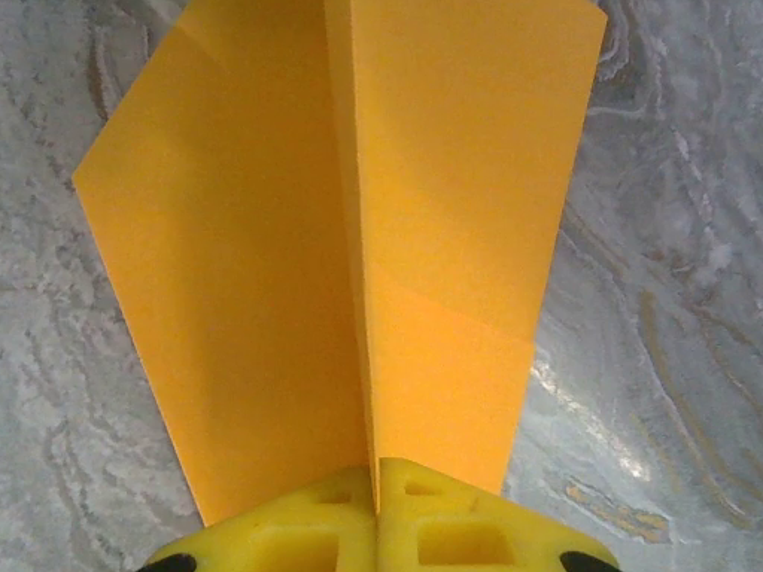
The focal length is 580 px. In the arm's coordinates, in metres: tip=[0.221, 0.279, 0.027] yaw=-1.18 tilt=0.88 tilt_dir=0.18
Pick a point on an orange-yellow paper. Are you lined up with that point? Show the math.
Orange-yellow paper: at (321, 188)
Going straight down, the gripper lands at: (362, 495)
Gap right in the image ≈ -0.009 m
Gap up in the image ≈ 0.060 m
Image right, in the arm's axes = (cos(yaw), sin(yaw)) = (cos(-1.18), sin(-1.18)) = (0.381, -0.925)
Image up, in the arm's axes = (-sin(yaw), cos(yaw)) = (0.925, 0.381)
Move = gap right × image right + gap up × image up = -0.009 × (0.381, -0.925) + 0.060 × (0.925, 0.381) = (0.052, 0.031) m
Goal = tip + move = (0.221, 0.279) + (0.052, 0.031) = (0.273, 0.310) m
Length of the move = √(0.052² + 0.031²) = 0.061 m
Lined up (within 0.02 m)? 0.061 ≥ 0.02, so no
